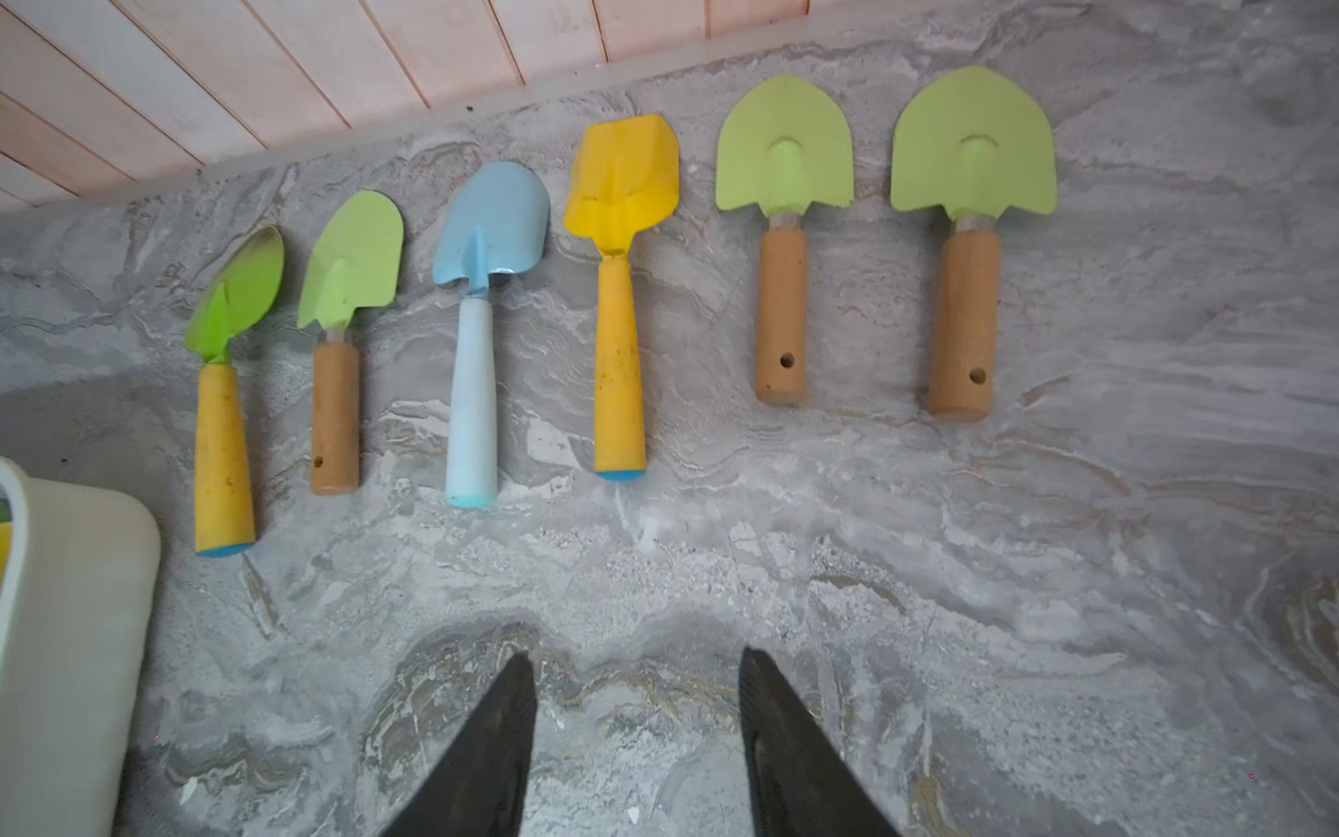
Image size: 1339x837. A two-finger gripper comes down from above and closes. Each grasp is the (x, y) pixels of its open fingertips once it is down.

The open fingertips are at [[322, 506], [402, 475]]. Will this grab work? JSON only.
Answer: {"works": false, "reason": "off_balance"}

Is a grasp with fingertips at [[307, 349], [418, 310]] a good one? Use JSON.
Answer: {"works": true}

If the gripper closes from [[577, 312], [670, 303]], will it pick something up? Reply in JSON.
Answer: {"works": true}

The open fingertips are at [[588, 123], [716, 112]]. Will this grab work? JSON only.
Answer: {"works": false, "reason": "slips"}

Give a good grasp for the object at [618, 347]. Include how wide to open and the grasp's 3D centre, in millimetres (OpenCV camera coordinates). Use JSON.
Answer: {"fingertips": [[589, 289], [657, 285]], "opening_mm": 38, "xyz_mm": [-11, -65, 258]}

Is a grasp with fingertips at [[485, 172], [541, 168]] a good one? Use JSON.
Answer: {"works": false, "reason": "slips"}

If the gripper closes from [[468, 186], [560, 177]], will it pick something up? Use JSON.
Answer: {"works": false, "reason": "slips"}

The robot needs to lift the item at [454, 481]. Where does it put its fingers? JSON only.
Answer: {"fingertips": [[432, 303], [536, 297]]}

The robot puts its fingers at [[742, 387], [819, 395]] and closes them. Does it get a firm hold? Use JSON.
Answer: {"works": false, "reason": "off_balance"}

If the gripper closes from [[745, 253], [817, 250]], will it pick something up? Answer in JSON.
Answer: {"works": true}

